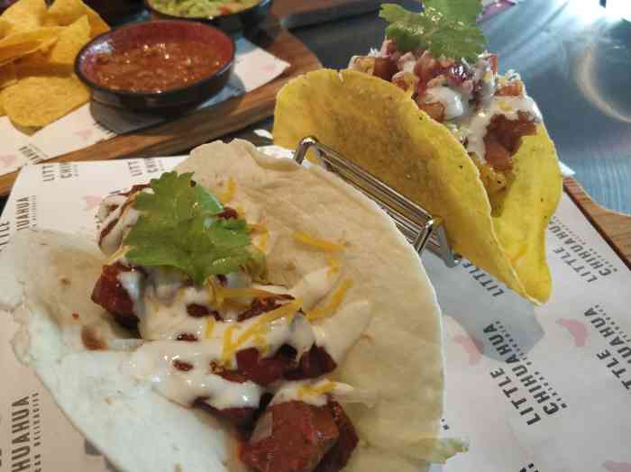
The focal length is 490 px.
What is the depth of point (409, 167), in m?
0.18
